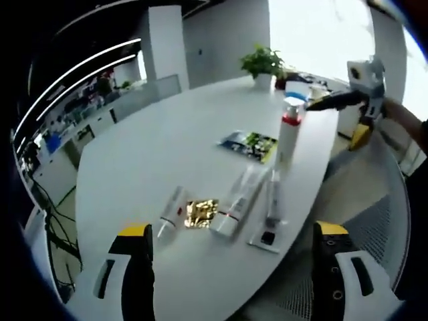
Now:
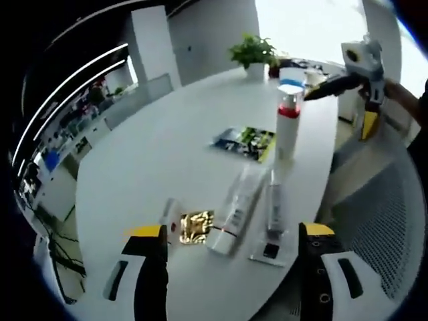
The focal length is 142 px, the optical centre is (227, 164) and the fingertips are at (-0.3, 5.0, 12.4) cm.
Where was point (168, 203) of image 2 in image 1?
[177, 190]
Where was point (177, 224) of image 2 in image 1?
[183, 209]
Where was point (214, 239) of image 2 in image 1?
[218, 222]
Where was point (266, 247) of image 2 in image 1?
[264, 234]
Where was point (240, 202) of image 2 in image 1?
[244, 192]
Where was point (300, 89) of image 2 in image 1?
[303, 102]
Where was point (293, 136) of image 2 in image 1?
[294, 142]
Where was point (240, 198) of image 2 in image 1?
[244, 189]
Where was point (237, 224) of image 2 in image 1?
[240, 211]
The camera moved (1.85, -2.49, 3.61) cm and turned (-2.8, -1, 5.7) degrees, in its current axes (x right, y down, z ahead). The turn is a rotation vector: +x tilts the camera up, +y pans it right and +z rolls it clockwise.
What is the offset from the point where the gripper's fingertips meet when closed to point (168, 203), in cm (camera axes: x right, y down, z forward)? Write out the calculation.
Same point in image 1: (177, 190)
Lens distortion: too large to triangulate
Depth by eye ≈ 24.2 cm
Right of the camera ≈ -11.2 cm
Down from the camera ≈ 7.2 cm
From the fingertips = (right, down, depth) − fingertips = (-11.2, 7.2, 24.2) − (-0.3, 5.0, 12.4) = (-10.9, 2.2, 11.8) cm
Would closing now pinch that exact spot? no
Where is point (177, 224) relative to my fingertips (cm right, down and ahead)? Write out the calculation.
Same point in image 1: (183, 209)
Lens distortion: too large to triangulate
Depth by eye ≈ 23.2 cm
Right of the camera ≈ -9.2 cm
Down from the camera ≈ 10.9 cm
From the fingertips = (right, down, depth) − fingertips = (-9.2, 10.9, 23.2) − (-0.3, 5.0, 12.4) = (-8.9, 5.9, 10.8) cm
Would closing now pinch that exact spot? no
